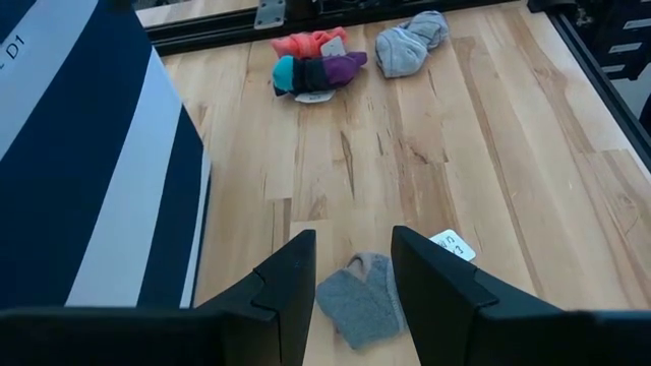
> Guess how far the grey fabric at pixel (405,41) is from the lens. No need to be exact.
468 mm
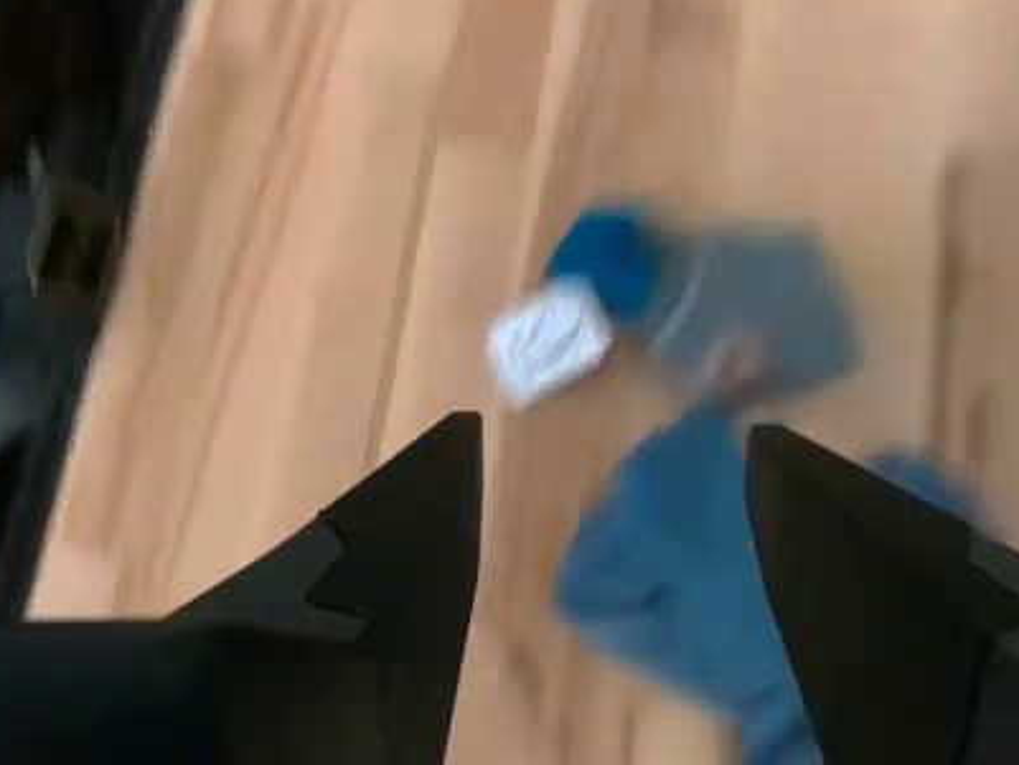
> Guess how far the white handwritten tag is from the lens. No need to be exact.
330 mm
